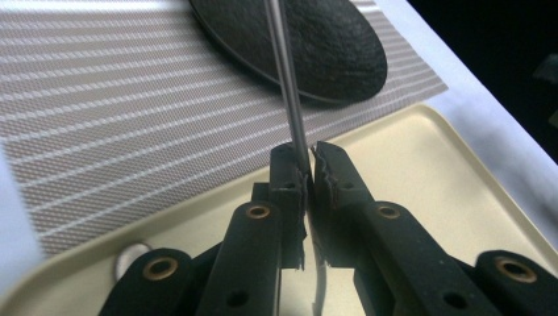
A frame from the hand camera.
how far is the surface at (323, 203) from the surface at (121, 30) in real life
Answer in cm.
19.5 centimetres

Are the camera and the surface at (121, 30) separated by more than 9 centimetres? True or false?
True

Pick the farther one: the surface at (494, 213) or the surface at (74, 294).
The surface at (494, 213)

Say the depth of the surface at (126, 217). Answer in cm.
14.1 centimetres

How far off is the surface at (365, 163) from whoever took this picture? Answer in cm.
23.4 centimetres

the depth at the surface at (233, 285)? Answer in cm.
5.1 centimetres

